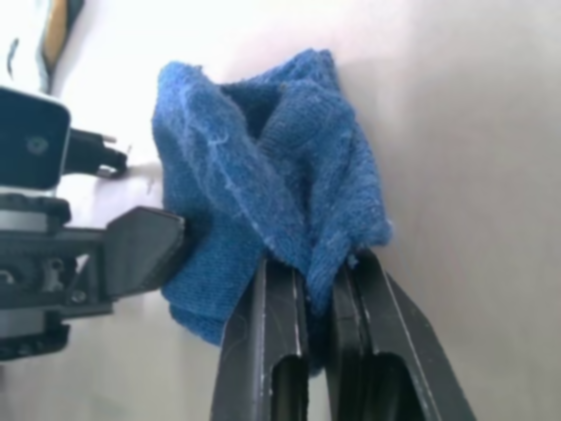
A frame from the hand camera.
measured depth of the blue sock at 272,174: 81 mm
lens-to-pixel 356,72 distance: 124 mm
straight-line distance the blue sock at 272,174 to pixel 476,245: 56 mm
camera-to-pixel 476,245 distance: 88 mm
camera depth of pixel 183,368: 147 mm
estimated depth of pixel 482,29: 101 mm
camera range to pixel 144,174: 206 mm
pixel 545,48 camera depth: 90 mm
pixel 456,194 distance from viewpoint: 94 mm
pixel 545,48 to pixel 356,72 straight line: 55 mm
